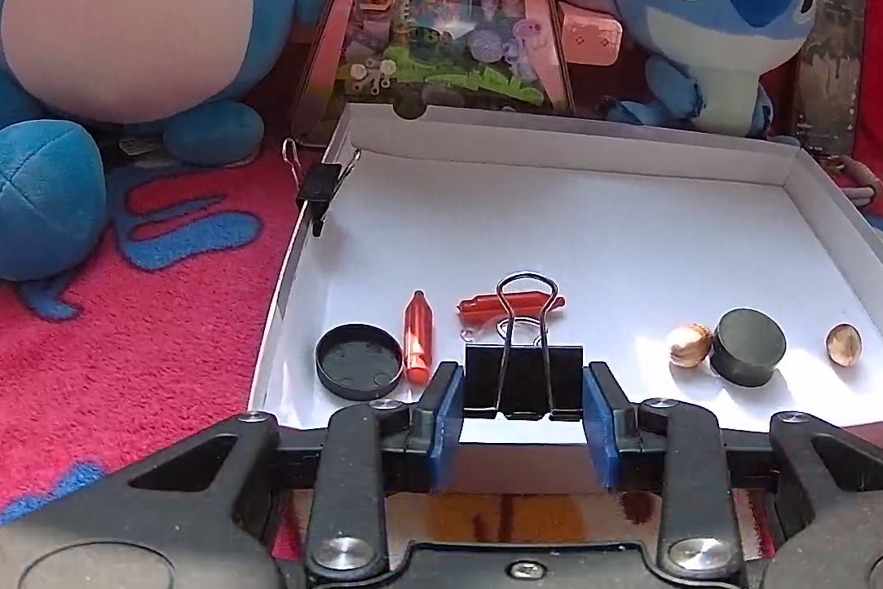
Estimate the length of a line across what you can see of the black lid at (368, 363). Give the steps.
True size ≈ 3.4 cm
Endpoints: (315, 363), (402, 363)
Size in the image = 402 - 315 = 87 px
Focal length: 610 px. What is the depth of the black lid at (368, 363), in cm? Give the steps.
Distance from the camera = focal length × true size / size in the image = 610 × 3.4 / 87 = 23.8 cm
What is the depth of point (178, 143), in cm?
31.8
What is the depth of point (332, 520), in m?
0.07
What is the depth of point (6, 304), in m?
0.20
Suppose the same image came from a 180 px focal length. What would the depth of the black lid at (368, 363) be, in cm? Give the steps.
Distance from the camera = focal length × true size / size in the image = 180 × 3.4 / 87 = 7.0 cm
